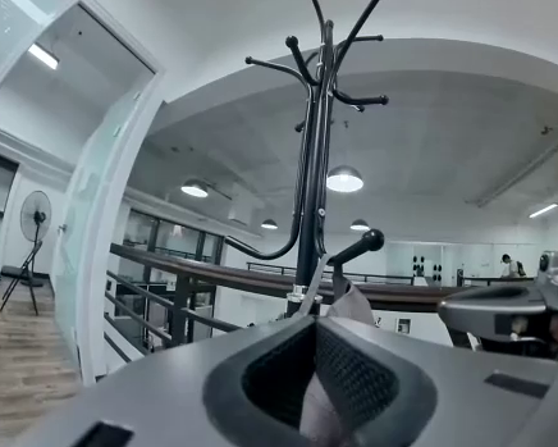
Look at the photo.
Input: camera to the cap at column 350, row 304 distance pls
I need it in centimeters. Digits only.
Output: 17.4
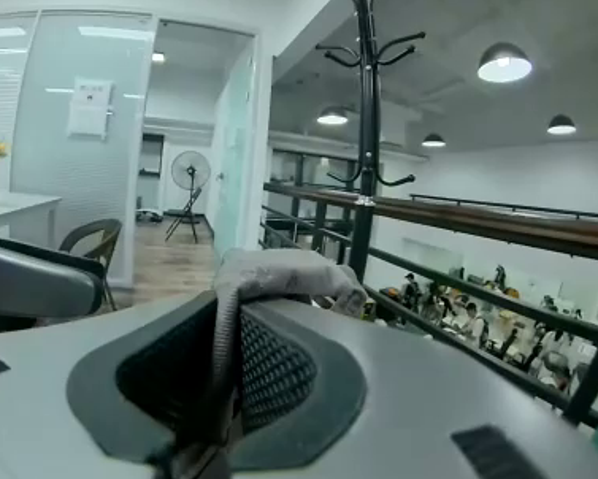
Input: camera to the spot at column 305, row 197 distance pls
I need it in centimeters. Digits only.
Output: 157.9
